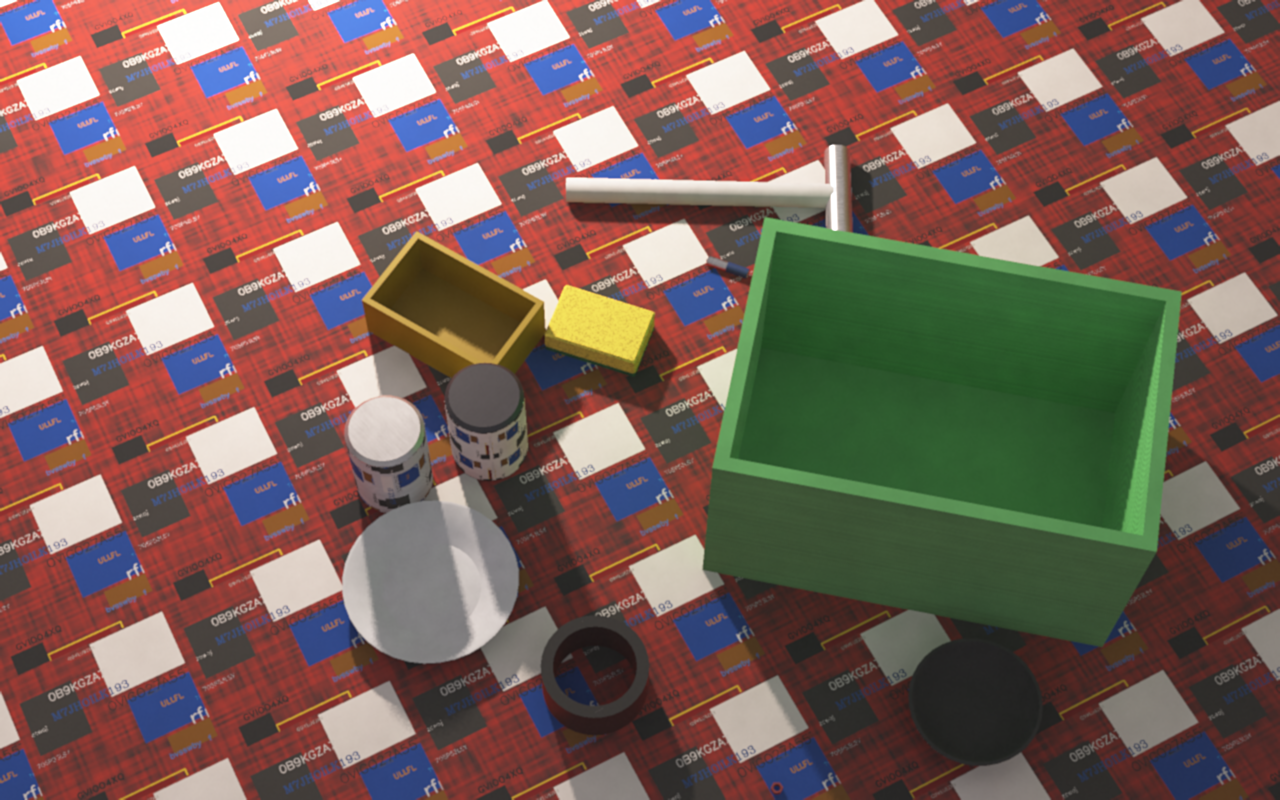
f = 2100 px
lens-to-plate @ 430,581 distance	1.98 m.
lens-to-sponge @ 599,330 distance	2.08 m.
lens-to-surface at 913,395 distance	2.08 m.
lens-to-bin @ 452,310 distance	2.12 m.
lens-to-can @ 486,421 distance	1.94 m.
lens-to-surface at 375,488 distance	1.96 m.
